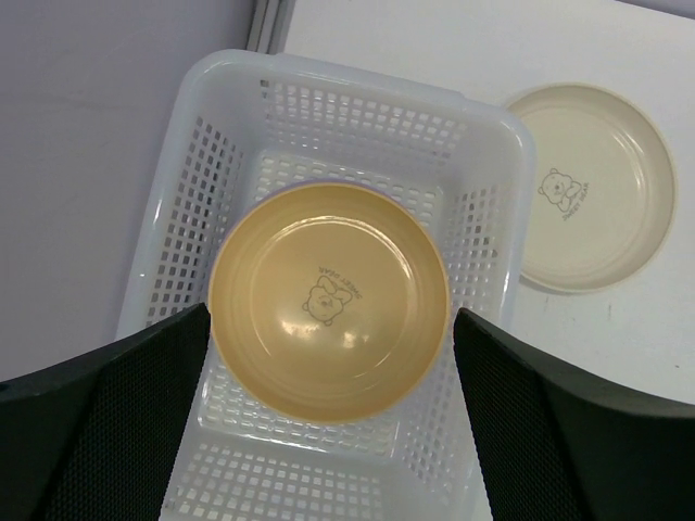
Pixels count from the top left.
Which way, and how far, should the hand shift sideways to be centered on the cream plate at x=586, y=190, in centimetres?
That's 24.1 cm to the right.
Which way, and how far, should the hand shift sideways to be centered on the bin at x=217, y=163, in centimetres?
That's 10.5 cm to the left.
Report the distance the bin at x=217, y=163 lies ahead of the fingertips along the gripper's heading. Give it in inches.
That'd be 8.3 in.
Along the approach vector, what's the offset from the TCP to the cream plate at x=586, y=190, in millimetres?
Still 243 mm.
